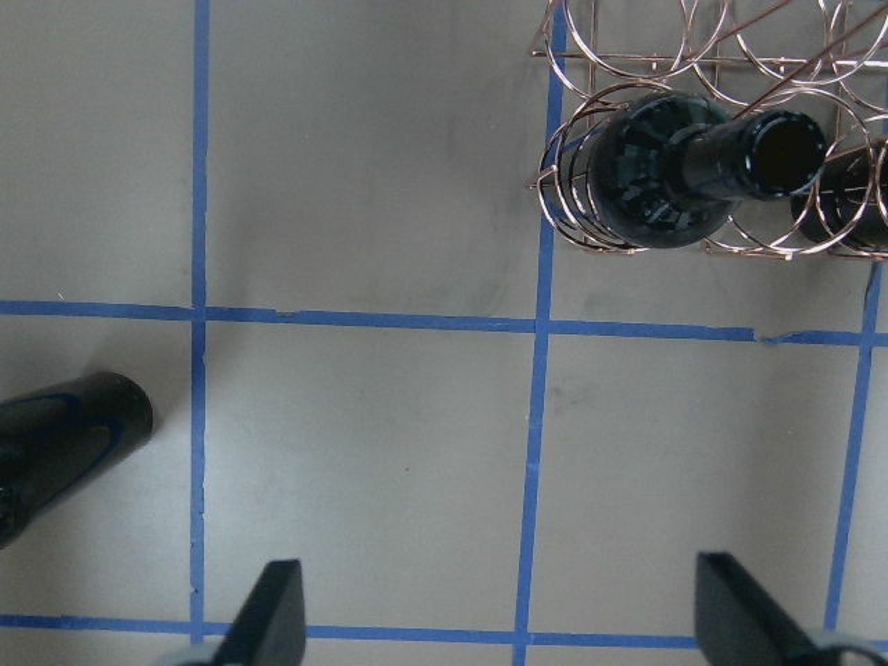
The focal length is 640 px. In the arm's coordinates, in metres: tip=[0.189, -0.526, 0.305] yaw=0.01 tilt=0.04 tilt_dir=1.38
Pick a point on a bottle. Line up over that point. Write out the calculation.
Bottle: at (70, 430)
Spot straight below the gripper: (462, 389)
Error right in the picture ≈ -0.228 m
Error up in the picture ≈ -0.005 m
Picture right, in the arm's axes = (cos(yaw), sin(yaw)) = (cos(0.01), sin(0.01)) = (1.000, 0.010)
Picture up, in the arm's axes = (-sin(yaw), cos(yaw)) = (-0.010, 1.000)
Move = error right × picture right + error up × picture up = -0.228 × (1.000, 0.010) + (-0.005) × (-0.010, 1.000) = (-0.228, -0.007) m
New position = tip + move = (0.189, -0.526) + (-0.228, -0.007) = (-0.039, -0.533) m
Distance to move = √((-0.228)² + (-0.007)²) = 0.228 m
Lined up to begin with (within 0.02 m)? 0.228 ≥ 0.02, so no
